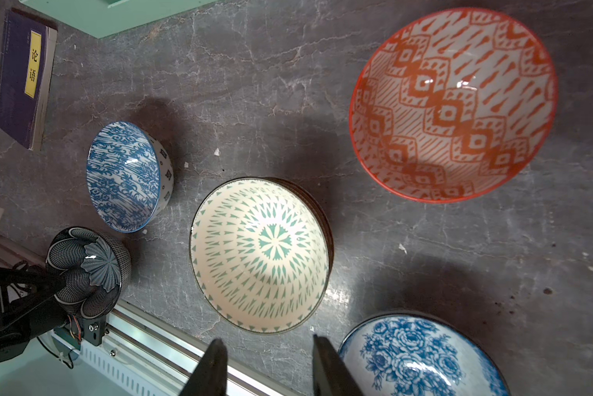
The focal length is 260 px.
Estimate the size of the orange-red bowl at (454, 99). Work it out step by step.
Physical size ≈ 11.7 cm
Opposite edges: (393, 35), (514, 176)
Size in the image = √((514 - 393)² + (176 - 35)²) = 186 px
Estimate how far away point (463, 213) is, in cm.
22.4
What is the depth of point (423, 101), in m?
0.22
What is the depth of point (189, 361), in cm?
35.8
